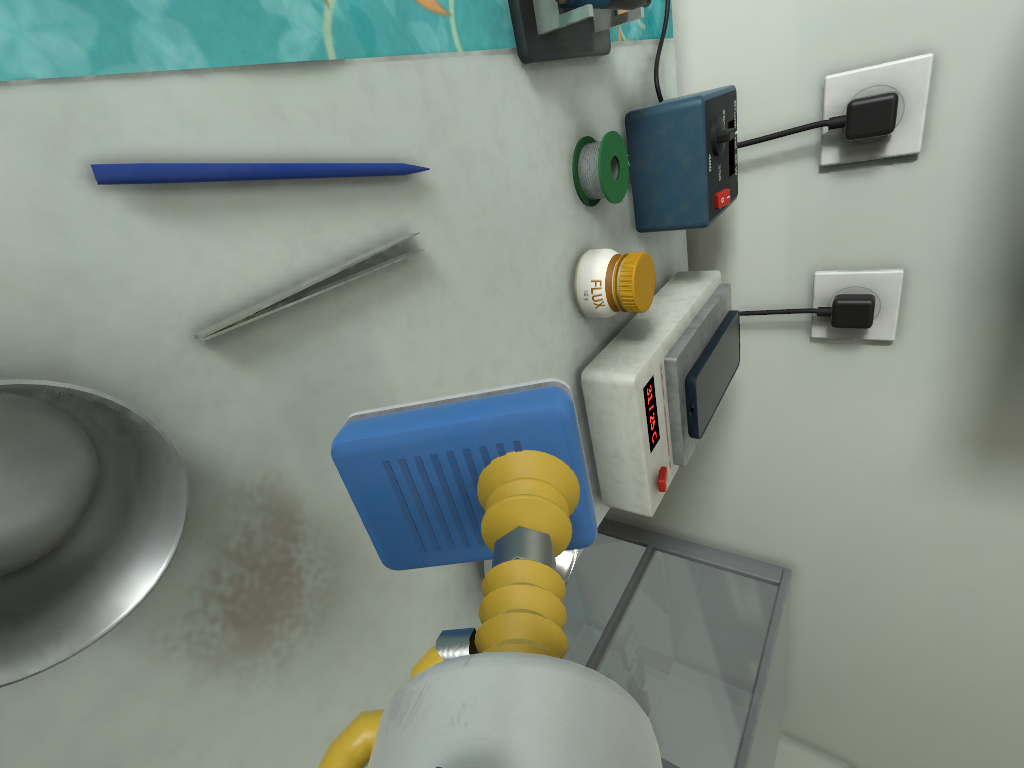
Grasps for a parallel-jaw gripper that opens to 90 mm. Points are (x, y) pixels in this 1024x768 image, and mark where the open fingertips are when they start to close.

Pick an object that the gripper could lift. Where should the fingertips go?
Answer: [[289, 134], [306, 207]]

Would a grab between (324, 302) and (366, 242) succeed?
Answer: No

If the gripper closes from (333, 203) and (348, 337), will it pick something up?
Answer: Yes

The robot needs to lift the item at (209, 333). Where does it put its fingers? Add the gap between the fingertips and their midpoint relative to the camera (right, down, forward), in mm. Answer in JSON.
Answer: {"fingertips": [[299, 252], [326, 316]], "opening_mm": 30, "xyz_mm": [-88, -44, 224]}

